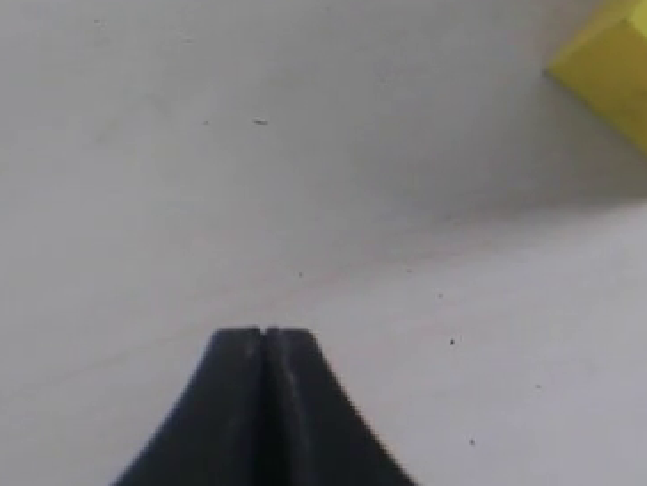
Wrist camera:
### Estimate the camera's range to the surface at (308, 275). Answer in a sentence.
The camera sees the surface at (308, 275) at a depth of 282 millimetres.

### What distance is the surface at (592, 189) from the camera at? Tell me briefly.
The surface at (592, 189) is at a depth of 293 millimetres.

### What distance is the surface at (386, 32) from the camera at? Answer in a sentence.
The surface at (386, 32) has a depth from the camera of 288 millimetres.

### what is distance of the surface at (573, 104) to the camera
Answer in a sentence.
Seen from the camera, the surface at (573, 104) lies at a depth of 294 millimetres.

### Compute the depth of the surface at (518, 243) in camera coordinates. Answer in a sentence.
Looking through the camera, the surface at (518, 243) is about 290 millimetres away.

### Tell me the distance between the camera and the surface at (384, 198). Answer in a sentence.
In camera coordinates, the surface at (384, 198) has a depth of 286 millimetres.

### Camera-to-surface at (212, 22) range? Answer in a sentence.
The photo places the surface at (212, 22) at a depth of 282 millimetres.

